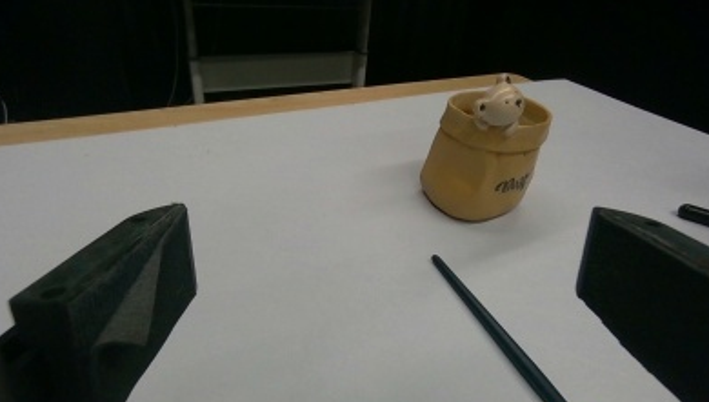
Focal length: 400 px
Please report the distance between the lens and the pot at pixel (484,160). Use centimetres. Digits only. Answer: 27.1
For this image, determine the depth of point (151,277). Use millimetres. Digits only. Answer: 72
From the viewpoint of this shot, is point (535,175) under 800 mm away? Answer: Yep
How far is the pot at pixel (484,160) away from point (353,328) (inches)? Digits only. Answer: 5.7
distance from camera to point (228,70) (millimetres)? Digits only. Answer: 1613
